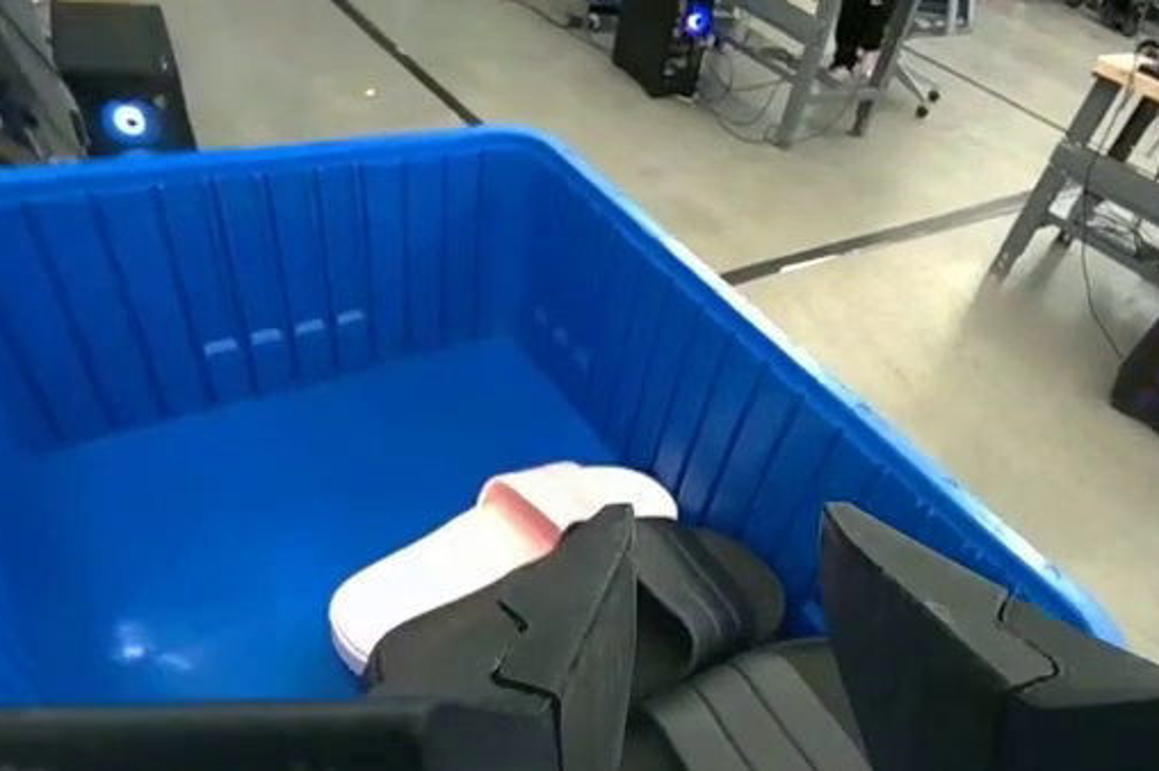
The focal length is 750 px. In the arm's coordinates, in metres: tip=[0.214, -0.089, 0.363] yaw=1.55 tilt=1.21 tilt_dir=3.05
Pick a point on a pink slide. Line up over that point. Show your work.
Pink slide: at (512, 523)
Going straight down, the gripper lands: below the image
Gap right in the image ≈ -0.055 m
Gap up in the image ≈ 0.218 m
Image right, in the arm's axes = (cos(yaw), sin(yaw)) = (cos(1.55), sin(1.55)) = (0.021, 1.000)
Image up, in the arm's axes = (-sin(yaw), cos(yaw)) = (-1.000, 0.021)
Move = gap right × image right + gap up × image up = -0.055 × (0.021, 1.000) + 0.218 × (-1.000, 0.021) = (-0.219, -0.050) m
New position = tip + move = (0.214, -0.089) + (-0.219, -0.050) = (-0.005, -0.139) m
Distance to move = √((-0.219)² + (-0.050)²) = 0.225 m
Lined up before the move (within 0.02 m)? 0.225 ≥ 0.02, so no
